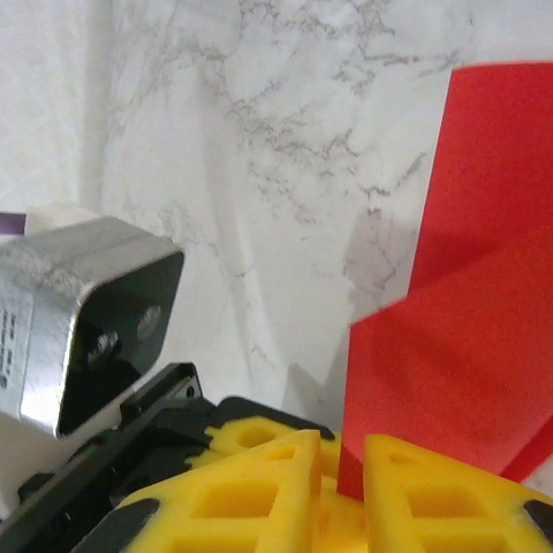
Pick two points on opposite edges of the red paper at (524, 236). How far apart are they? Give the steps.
True span: about 9.6 cm
Edge pixels: (524, 65), (524, 474)
Apparent span = 474 - 65 = 409 px
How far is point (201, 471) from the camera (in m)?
0.072
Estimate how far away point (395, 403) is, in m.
0.130
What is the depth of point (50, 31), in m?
0.589
